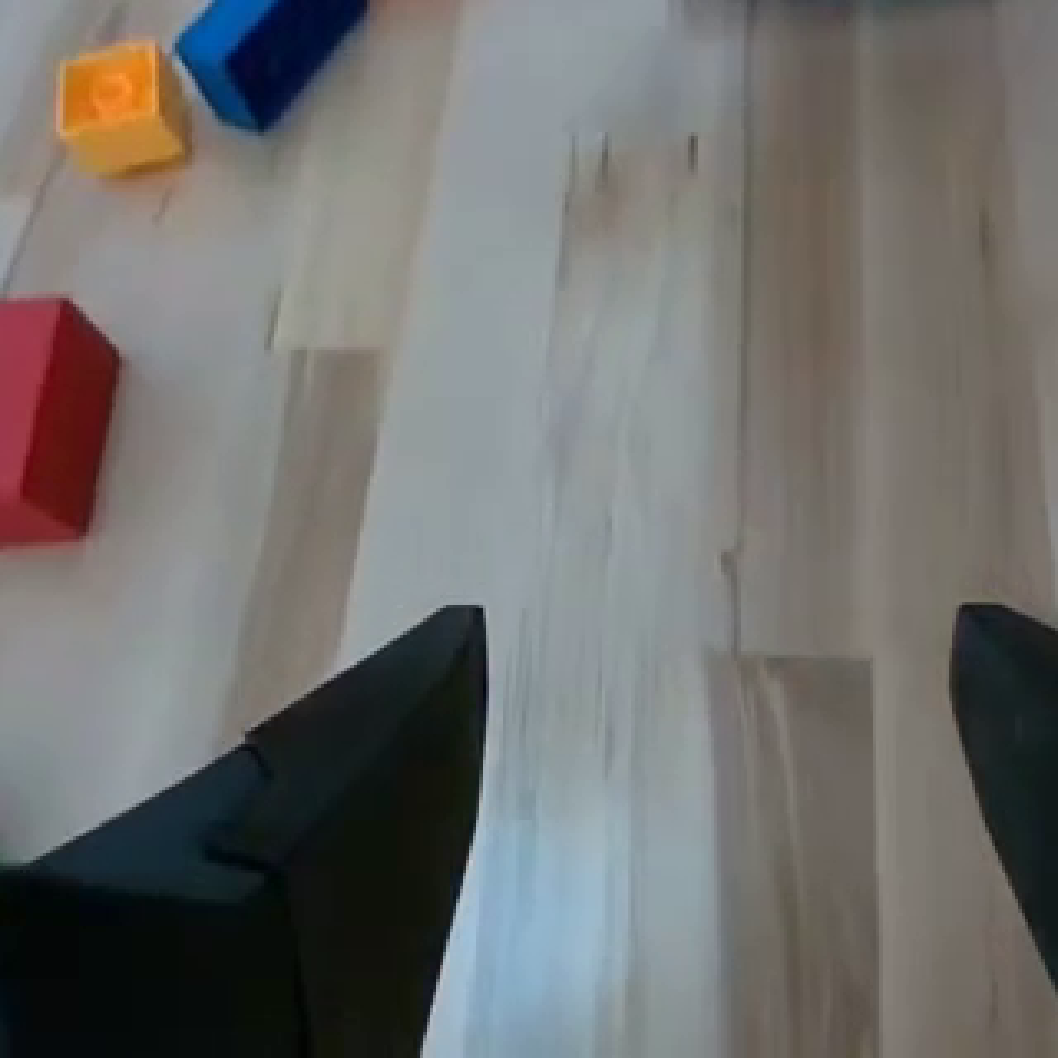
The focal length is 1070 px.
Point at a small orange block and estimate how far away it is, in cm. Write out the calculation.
Pixel: (120, 87)
Endpoints: (108, 46), (131, 170)
Size in the image = sqrt((131 - 108)^2 + (170 - 46)^2) = 126 px
Physical size ≈ 4.0 cm
Distance from the camera = focal length * physical size / size in the image = 1070 * 4.0 / 126 = 34.0 cm
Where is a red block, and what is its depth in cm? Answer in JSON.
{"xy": [8, 477], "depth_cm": 26.6}
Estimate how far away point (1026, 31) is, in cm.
33.1
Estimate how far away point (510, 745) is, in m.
0.254
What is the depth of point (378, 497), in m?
0.286
